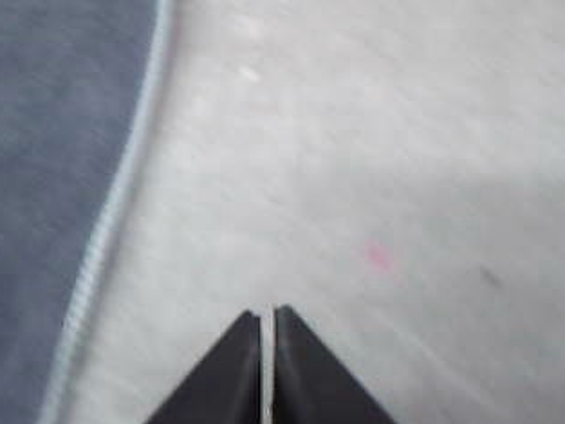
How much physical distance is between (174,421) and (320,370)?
0.021m

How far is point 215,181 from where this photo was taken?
12.27 inches

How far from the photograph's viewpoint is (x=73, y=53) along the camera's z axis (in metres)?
0.359

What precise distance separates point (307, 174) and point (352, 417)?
213 millimetres

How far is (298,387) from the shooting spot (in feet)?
0.327

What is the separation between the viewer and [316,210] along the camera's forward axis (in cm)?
29.6

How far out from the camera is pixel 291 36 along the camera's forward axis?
1.091ft

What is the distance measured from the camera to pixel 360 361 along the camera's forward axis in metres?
0.268

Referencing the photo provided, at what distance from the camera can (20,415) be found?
0.947 ft

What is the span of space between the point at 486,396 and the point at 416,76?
0.121 meters

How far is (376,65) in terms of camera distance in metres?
0.316

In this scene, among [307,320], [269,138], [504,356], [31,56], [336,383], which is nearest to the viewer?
[336,383]

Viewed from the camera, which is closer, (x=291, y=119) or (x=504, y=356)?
(x=504, y=356)

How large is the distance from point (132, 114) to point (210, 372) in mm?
245

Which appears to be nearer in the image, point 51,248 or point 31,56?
point 51,248

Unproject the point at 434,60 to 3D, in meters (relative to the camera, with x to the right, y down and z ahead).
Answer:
(0.058, -0.058, 0.311)

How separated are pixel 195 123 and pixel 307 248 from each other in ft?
0.243

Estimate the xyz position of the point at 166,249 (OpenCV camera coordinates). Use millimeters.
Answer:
(-43, 14, 304)

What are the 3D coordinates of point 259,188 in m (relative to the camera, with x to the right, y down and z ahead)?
(-0.009, -0.009, 0.305)

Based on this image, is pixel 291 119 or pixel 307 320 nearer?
pixel 307 320

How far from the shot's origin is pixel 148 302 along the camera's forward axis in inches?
11.65

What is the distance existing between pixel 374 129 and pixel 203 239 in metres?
0.076

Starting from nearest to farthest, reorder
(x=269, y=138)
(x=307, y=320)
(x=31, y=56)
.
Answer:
(x=307, y=320) → (x=269, y=138) → (x=31, y=56)
